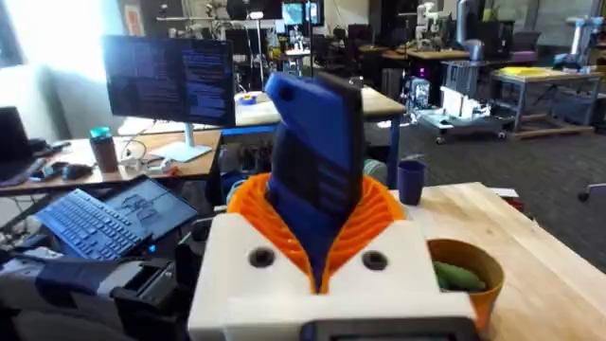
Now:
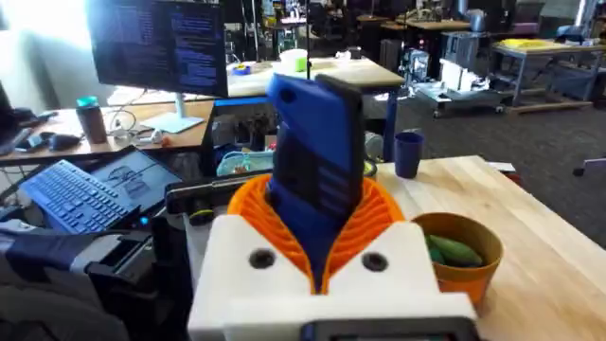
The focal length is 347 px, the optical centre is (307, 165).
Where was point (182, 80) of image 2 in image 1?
[192, 111]
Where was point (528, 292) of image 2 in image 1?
[532, 317]
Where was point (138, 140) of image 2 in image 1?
[148, 169]
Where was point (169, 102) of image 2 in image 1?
[178, 132]
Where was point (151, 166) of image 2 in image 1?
[162, 194]
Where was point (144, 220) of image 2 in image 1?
[152, 247]
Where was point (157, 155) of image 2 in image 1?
[167, 184]
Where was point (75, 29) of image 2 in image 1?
[88, 63]
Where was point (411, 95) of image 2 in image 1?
[413, 121]
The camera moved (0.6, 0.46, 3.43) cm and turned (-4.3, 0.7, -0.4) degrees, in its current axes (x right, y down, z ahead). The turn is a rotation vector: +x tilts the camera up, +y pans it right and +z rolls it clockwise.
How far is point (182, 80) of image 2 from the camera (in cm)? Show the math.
Match in image 1: (192, 111)
Lens distortion: small
With the camera's turn undone = (192, 111) rotated by (4.3, -0.7, 0.4) degrees = (186, 83)
Shift in x = 186 - 182 = 4 px, too small to triangulate
Estimated depth: about 161.9 cm
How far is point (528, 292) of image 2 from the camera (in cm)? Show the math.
Match in image 1: (532, 317)
Lens distortion: small
With the camera's turn undone = (532, 317) rotated by (4.3, -0.7, 0.4) degrees = (519, 287)
Shift in x = 519 - 528 = -9 px, too small to triangulate
Estimated depth: about 55.5 cm
